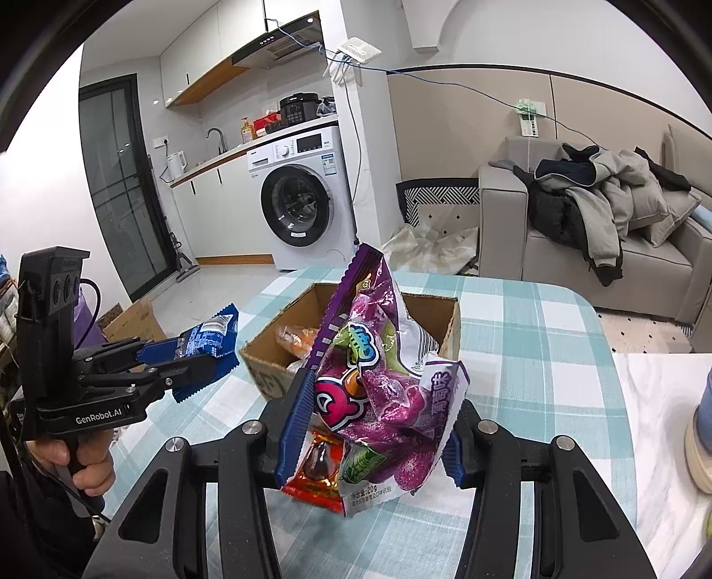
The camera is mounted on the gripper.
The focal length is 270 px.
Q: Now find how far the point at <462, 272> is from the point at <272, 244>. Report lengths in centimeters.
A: About 145.9 centimeters.
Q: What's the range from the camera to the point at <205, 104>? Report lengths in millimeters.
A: About 2112 millimeters.
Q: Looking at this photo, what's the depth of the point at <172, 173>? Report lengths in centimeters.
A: About 207.0 centimeters.
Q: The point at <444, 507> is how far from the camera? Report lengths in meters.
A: About 0.226 meters.
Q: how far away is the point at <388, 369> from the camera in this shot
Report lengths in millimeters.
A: About 99 millimeters.
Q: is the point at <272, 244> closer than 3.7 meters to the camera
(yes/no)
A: Yes.
